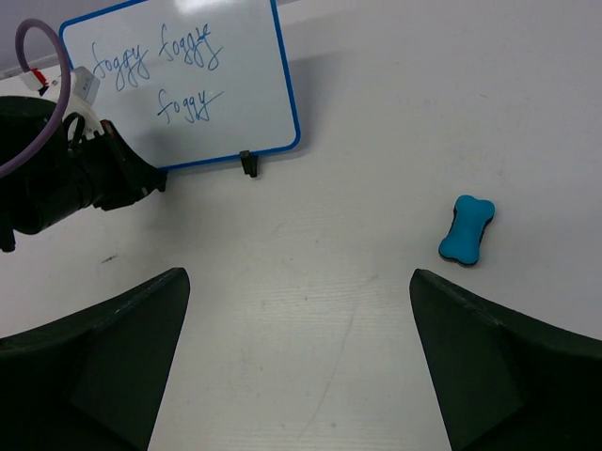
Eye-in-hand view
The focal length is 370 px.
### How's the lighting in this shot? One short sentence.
It's rather dim and soft, but things are still easy to make out.

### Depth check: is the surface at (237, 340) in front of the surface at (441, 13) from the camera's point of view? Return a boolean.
True

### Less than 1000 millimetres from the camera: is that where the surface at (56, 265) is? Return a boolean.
True

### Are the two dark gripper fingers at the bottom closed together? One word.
No

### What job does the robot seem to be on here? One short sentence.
It looks set to pick up an eraser and wipe the writing off a small whiteboard.

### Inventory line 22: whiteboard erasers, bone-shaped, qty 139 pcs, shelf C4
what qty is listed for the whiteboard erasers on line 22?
139 pcs

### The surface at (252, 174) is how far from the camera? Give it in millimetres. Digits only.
493

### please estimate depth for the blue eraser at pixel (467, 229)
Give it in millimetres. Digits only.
373

